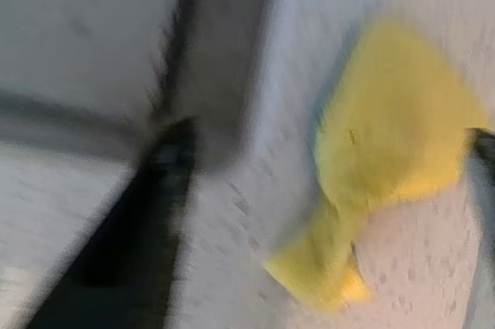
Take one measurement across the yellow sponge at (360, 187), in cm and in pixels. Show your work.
Real size ≈ 11.1 cm
Edge pixels: (294, 297), (442, 52)
Size in the image = √((442 − 294)² + (297 − 52)²) = 286 px
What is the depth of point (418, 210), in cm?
21.0
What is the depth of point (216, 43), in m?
0.19
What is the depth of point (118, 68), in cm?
17.6
